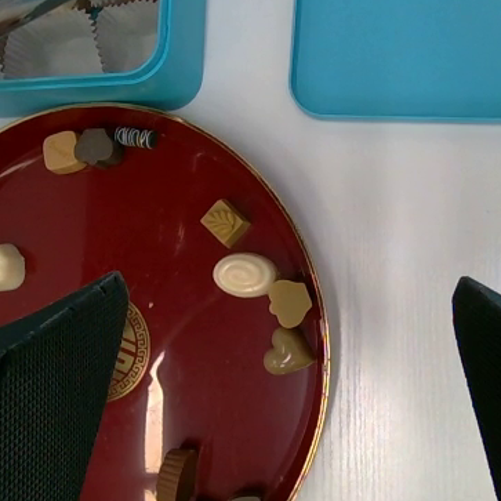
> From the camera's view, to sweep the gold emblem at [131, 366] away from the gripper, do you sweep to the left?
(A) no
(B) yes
B
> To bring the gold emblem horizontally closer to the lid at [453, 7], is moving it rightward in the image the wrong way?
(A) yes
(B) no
B
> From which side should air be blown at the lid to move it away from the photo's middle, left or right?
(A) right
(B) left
B
